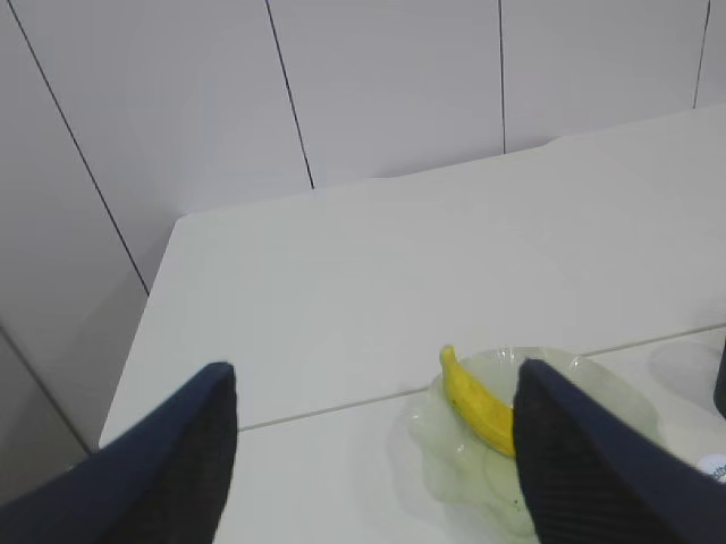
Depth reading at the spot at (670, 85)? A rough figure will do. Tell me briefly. Somewhere near 111 centimeters.
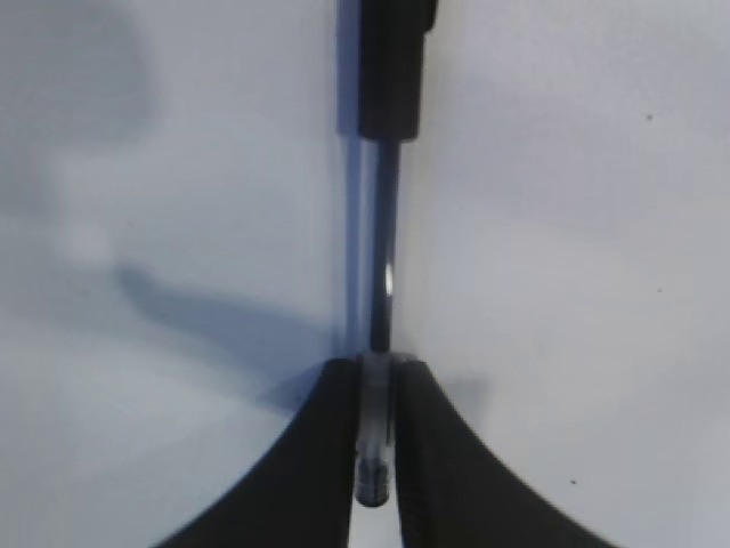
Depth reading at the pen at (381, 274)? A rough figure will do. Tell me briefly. Somewhere near 11 centimeters.
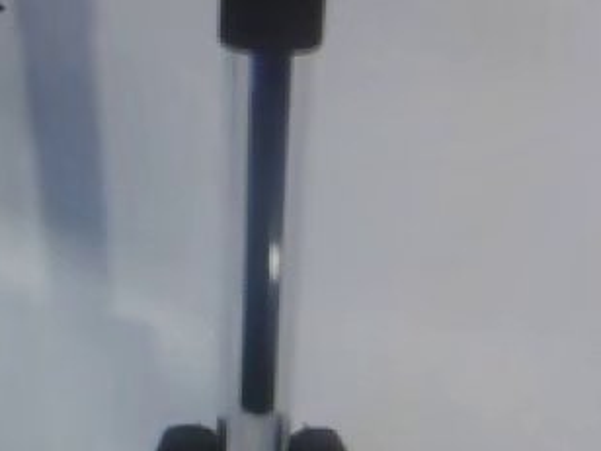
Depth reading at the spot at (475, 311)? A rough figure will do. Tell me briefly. Somewhere near 17 centimeters.
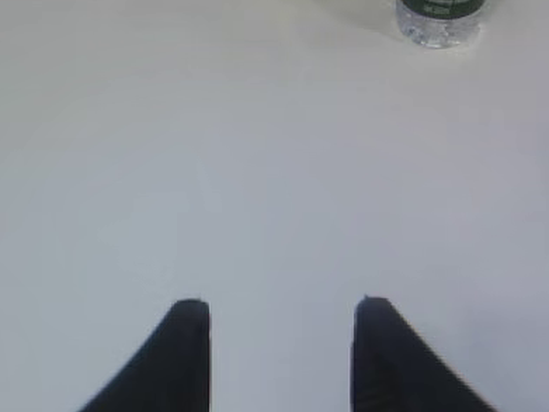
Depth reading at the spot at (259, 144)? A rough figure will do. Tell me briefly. Somewhere near 44 centimeters.
